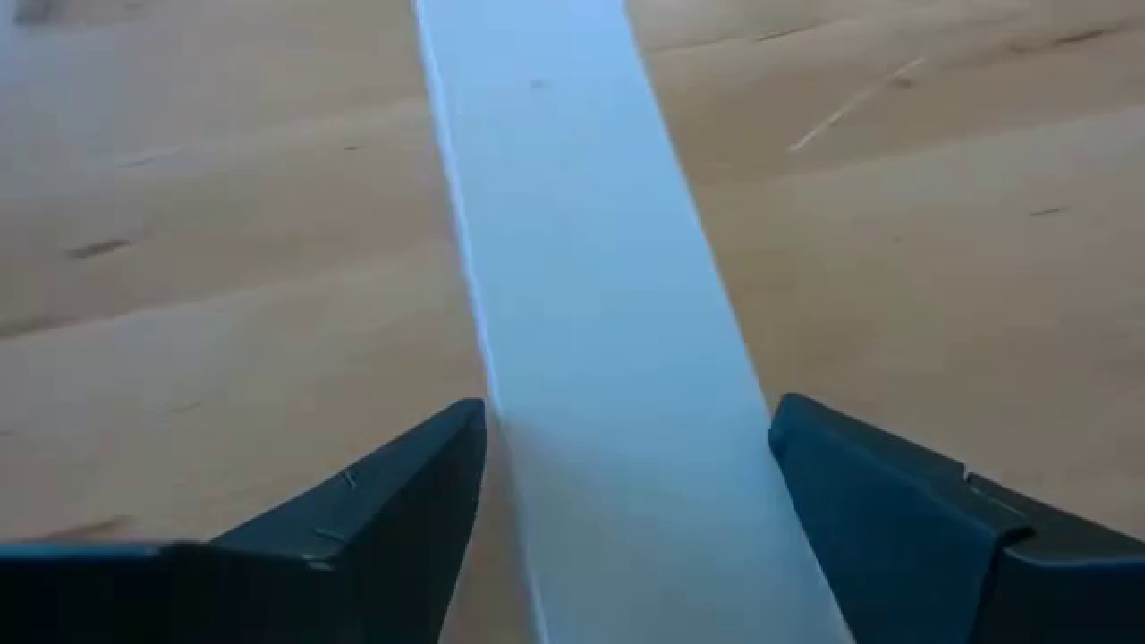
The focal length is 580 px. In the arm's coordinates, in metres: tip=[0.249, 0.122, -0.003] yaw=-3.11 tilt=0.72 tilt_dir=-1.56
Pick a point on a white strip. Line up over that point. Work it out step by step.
White strip: at (670, 557)
Spot straight below the gripper: (629, 429)
Error right in the picture ≈ 0.007 m
Error up in the picture ≈ -0.023 m
Picture right, in the arm's axes = (cos(yaw), sin(yaw)) = (cos(-3.11), sin(-3.11)) = (-1.000, -0.032)
Picture up, in the arm's axes = (-sin(yaw), cos(yaw)) = (0.032, -1.000)
Move = error right × picture right + error up × picture up = 0.007 × (-1.000, -0.032) + (-0.023) × (0.032, -1.000) = (-0.008, 0.023) m
New position = tip + move = (0.249, 0.122) + (-0.008, 0.023) = (0.241, 0.145) m
Distance to move = √((-0.008)² + 0.023²) = 0.024 m
Lined up to begin with (within 0.02 m)? 0.024 ≥ 0.02, so no
